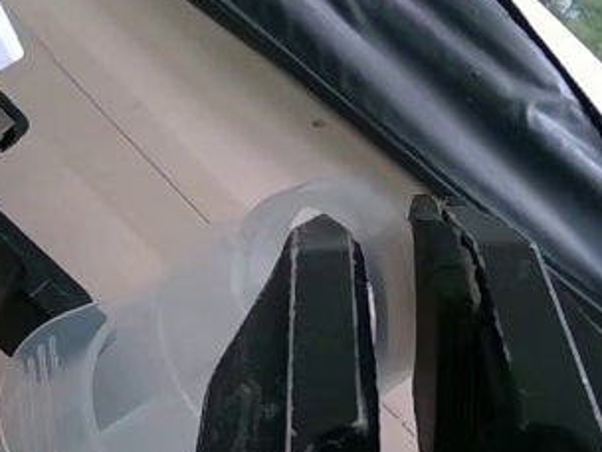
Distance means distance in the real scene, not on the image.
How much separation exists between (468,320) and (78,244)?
0.258m

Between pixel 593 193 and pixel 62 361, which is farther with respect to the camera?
pixel 593 193

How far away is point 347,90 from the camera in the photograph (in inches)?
14.92

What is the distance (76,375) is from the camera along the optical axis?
16.9cm

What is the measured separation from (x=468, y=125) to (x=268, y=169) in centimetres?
11.1

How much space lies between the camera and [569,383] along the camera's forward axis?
0.066 metres

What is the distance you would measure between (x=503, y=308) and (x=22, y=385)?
0.457 feet

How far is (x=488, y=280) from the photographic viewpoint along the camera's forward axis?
76 mm

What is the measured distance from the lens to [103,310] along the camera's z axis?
0.156 meters

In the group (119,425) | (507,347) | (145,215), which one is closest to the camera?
(507,347)

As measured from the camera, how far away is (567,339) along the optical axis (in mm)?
70

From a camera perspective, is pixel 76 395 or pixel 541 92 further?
pixel 541 92

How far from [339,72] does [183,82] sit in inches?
3.01

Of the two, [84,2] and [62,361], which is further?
[84,2]

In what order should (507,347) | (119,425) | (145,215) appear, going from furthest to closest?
(145,215) > (119,425) > (507,347)

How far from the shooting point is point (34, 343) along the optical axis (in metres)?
0.180

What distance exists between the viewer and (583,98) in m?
0.426

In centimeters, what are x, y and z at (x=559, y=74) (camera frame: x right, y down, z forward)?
(14.1, -8.3, 42.5)

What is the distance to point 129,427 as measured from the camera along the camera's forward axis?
162 millimetres

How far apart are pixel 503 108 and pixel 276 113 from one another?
122 millimetres

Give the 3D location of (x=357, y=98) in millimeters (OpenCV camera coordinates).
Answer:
(27, -62, 380)

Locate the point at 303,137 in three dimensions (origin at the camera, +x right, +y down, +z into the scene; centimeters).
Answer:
(0.1, -4.3, 37.8)

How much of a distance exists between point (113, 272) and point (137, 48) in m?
0.111
